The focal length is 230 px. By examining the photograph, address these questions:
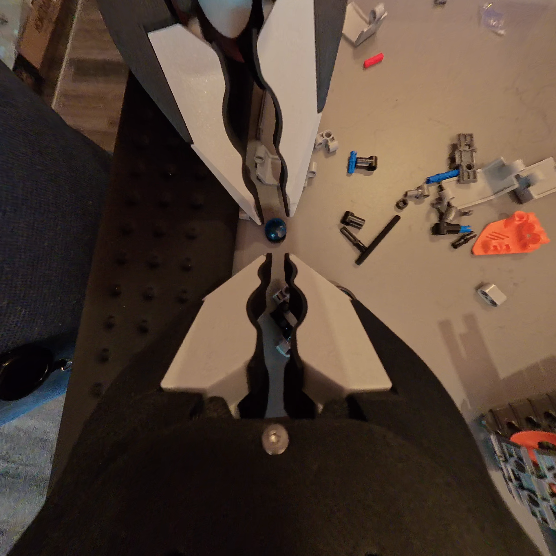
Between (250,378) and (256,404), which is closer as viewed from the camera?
(250,378)

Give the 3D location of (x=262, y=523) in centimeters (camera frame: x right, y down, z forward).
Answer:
(-0.3, 4.1, 3.9)

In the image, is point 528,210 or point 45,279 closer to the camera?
point 45,279

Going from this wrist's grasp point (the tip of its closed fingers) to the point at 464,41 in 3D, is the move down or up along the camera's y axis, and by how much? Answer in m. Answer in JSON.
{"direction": "up", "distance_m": 0.177}

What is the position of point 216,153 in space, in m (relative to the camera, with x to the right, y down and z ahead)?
(-0.033, -0.066, 0.123)

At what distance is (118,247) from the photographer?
0.530 ft

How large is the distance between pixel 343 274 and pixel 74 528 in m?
0.16

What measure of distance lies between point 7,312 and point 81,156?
0.393 ft

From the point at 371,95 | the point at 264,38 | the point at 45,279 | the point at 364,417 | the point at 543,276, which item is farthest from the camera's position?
the point at 371,95

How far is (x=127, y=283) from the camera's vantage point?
15.7 centimetres

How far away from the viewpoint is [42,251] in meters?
0.13

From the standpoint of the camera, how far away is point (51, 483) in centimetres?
14.4

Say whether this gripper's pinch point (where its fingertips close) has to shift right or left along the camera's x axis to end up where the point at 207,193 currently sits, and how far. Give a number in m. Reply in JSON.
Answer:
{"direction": "left", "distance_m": 0.050}

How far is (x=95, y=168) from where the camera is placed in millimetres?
180

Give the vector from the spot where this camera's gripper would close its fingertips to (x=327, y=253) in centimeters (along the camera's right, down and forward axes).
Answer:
(3.6, -0.3, 2.1)

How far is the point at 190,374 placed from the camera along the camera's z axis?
2.61 inches

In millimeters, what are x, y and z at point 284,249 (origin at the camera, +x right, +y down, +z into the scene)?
(5, -22, 176)

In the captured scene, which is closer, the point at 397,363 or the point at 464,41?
the point at 397,363

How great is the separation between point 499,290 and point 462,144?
10.7cm

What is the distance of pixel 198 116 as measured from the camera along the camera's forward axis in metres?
0.11

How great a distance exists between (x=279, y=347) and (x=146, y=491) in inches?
4.31

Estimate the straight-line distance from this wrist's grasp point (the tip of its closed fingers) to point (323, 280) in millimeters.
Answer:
53

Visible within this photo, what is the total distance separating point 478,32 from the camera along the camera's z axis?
0.19 metres

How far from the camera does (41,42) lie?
145.3cm

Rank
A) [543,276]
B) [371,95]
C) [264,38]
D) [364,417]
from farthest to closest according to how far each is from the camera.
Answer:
[371,95]
[543,276]
[264,38]
[364,417]

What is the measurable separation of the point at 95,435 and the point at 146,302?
0.372 feet

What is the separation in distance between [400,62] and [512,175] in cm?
12.6
